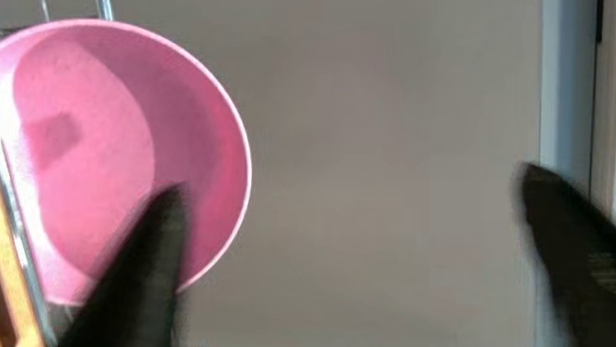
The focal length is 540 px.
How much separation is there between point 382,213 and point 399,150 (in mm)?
42

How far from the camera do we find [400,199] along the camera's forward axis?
33.1cm

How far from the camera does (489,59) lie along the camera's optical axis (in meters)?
0.293

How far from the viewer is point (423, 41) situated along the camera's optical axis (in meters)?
0.302

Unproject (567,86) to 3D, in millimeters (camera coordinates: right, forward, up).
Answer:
(138, 285, 46)

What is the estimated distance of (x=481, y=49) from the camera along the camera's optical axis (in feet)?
0.960

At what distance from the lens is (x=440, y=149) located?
1.034 ft

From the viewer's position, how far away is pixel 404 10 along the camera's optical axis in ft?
0.989

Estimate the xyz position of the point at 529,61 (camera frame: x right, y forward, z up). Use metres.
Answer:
(0.118, 0.288, 0.060)

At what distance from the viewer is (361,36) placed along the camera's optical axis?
0.312 m

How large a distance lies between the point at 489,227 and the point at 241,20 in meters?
0.195

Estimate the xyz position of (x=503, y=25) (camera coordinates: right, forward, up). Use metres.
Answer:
(0.103, 0.286, 0.078)

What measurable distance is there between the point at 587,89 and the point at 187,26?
0.767 feet

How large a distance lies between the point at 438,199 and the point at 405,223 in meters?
0.026

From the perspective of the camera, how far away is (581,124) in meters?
0.289

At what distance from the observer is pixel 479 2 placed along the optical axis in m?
0.287
